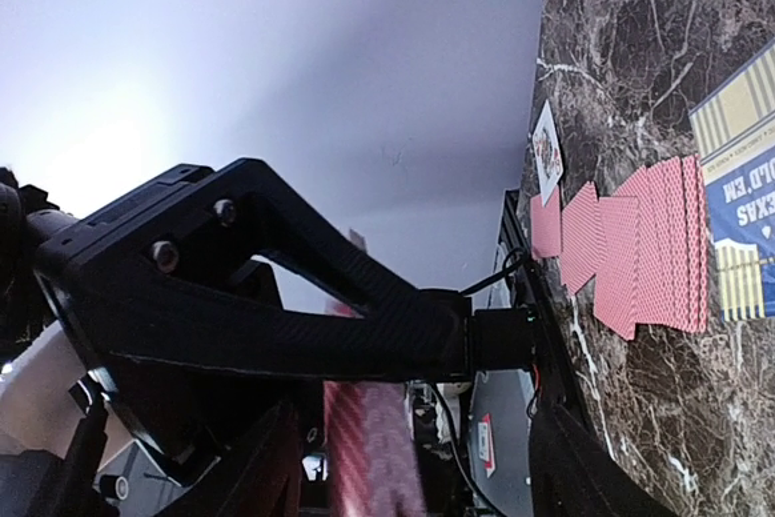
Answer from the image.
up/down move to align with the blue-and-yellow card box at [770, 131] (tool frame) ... up 0.055 m
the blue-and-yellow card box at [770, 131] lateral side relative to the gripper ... right
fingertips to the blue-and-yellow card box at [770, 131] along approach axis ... 0.059 m
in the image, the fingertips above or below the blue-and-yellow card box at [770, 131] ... below
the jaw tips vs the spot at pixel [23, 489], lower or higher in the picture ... higher
